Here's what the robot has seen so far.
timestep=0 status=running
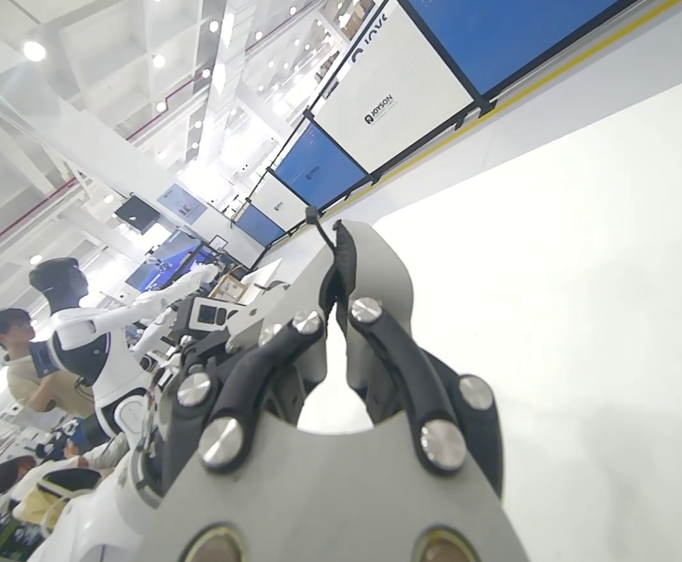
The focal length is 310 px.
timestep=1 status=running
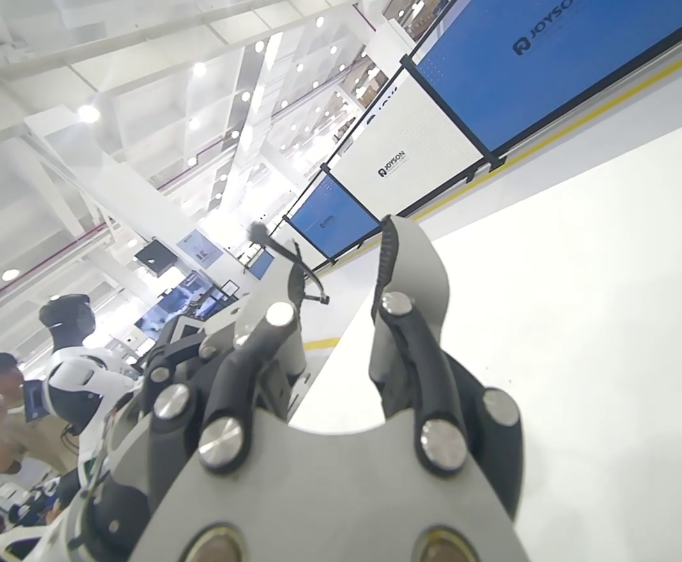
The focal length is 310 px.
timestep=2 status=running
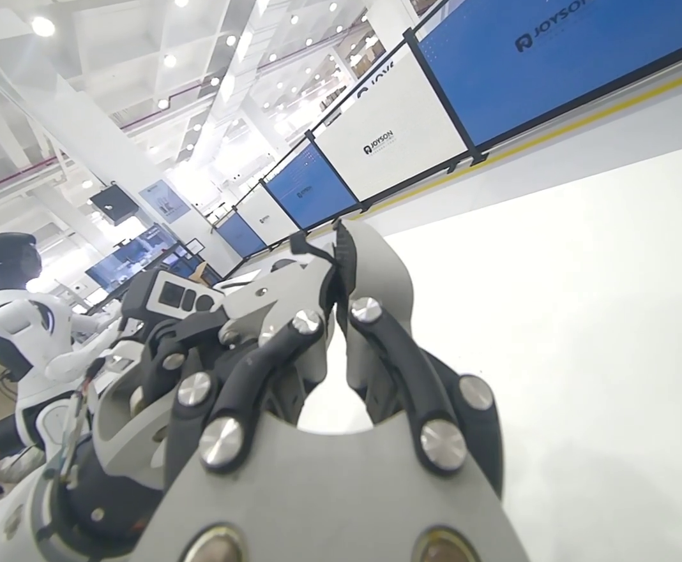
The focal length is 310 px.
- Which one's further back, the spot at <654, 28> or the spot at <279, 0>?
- The spot at <279, 0>
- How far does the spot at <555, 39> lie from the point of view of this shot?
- Roughly 1.50 meters
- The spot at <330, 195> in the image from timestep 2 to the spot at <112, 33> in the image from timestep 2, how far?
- Roughly 5.95 meters
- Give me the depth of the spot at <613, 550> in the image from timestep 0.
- Roughly 0.17 meters
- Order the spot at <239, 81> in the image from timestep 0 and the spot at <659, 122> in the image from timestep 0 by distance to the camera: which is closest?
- The spot at <659, 122> in the image from timestep 0
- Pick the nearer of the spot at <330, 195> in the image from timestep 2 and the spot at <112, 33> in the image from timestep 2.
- The spot at <330, 195> in the image from timestep 2
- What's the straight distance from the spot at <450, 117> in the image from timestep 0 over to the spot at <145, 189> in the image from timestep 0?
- Roughly 4.79 meters
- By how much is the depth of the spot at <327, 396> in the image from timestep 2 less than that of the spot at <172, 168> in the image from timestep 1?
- 6.92 meters
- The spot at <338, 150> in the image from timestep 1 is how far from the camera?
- Roughly 2.77 meters
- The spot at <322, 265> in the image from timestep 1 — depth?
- Roughly 4.06 meters
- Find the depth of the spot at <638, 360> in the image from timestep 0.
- Roughly 0.20 meters
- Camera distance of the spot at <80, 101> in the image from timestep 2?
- Roughly 4.18 meters
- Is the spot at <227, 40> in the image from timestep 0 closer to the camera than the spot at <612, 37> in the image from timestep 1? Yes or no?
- No
